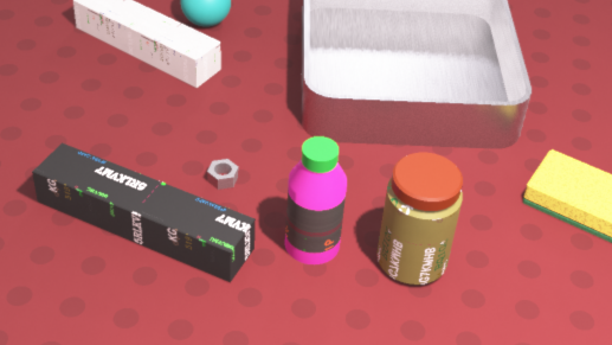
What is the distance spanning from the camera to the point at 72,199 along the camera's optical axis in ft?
2.826

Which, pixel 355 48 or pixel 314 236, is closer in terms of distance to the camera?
pixel 314 236

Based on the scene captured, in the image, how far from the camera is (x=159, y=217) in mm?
830

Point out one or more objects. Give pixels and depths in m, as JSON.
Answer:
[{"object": "box", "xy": [146, 211], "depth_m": 0.834}, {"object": "jar", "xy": [419, 217], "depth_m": 0.781}, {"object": "sponge", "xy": [582, 196], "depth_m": 0.898}, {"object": "ball", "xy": [205, 1], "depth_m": 1.062}]

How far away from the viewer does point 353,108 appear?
37.06 inches

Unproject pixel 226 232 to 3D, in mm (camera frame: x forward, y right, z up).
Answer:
(821, -67, -51)

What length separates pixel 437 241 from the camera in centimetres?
80.2

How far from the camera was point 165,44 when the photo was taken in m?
1.012

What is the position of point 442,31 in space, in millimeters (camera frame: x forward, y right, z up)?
(1117, 158, 163)

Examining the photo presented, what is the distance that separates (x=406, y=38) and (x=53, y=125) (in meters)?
0.405

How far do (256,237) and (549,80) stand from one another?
1.320 ft

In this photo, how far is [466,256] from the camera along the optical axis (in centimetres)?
87.0

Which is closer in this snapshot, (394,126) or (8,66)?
(394,126)

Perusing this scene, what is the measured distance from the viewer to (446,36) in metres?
1.111

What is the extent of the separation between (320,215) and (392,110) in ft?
0.586

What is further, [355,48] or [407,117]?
[355,48]

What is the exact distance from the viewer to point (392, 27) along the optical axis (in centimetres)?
111.7

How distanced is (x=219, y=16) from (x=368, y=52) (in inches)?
6.75
